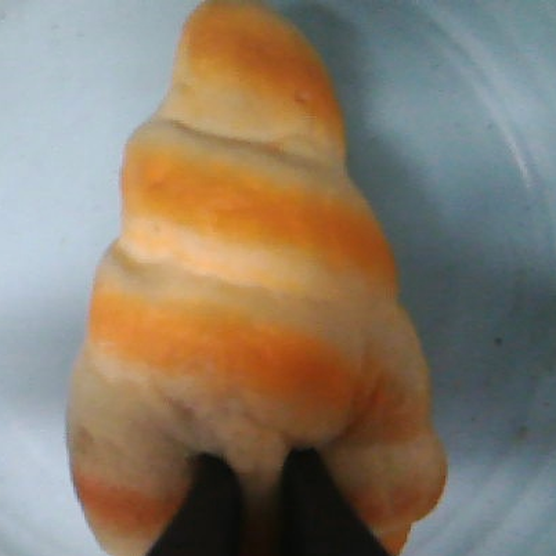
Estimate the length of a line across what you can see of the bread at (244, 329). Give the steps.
Physical span: about 6.7 cm
Edges: (72, 383), (396, 283)
Span in the image = sqrt((396 - 72)^2 + (383 - 283)^2) = 339 px
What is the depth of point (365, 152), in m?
0.16
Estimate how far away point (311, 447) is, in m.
0.11
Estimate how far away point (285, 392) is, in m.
0.12
